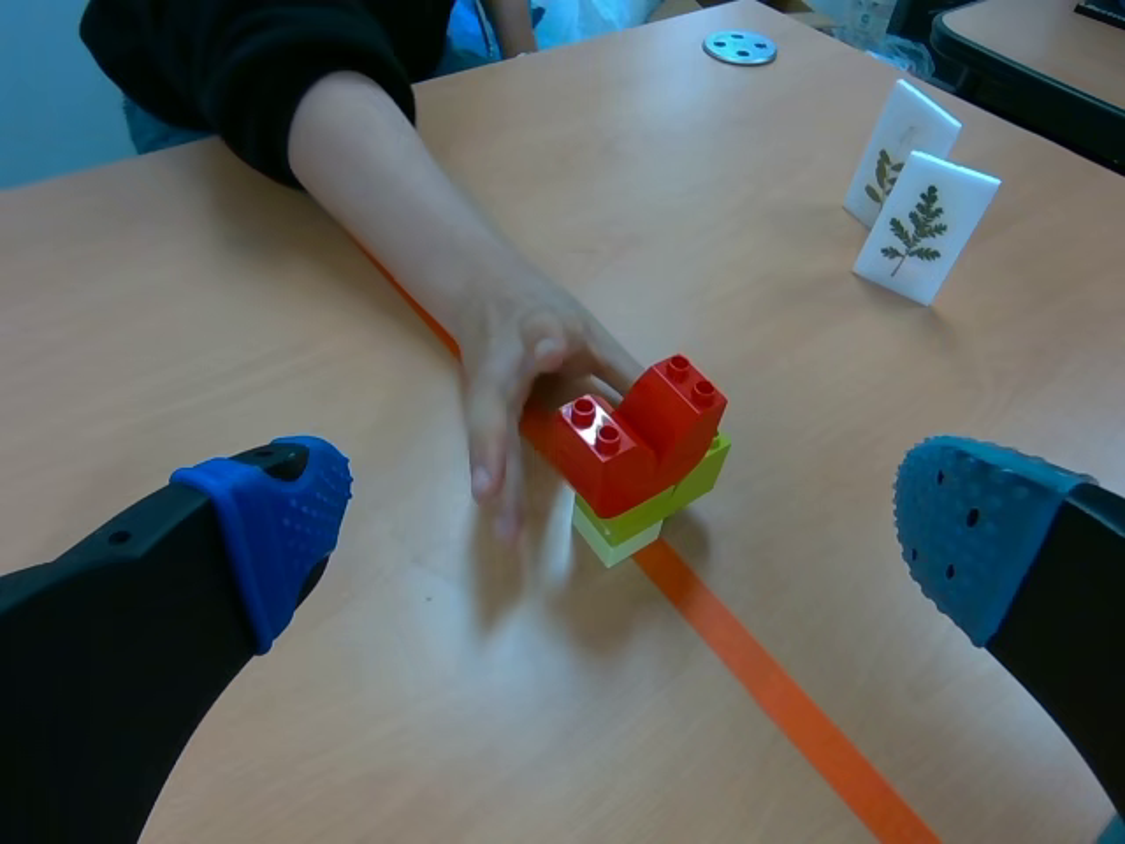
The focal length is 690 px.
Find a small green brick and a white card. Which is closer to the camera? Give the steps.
Small green brick: at (700, 479), depth ≈ 31.3 cm
White card: at (911, 123), depth ≈ 46.1 cm
Comparison: 31.3 < 46.1
Answer: small green brick
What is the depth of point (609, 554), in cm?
31.7
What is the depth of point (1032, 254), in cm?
50.1
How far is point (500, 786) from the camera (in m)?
0.267
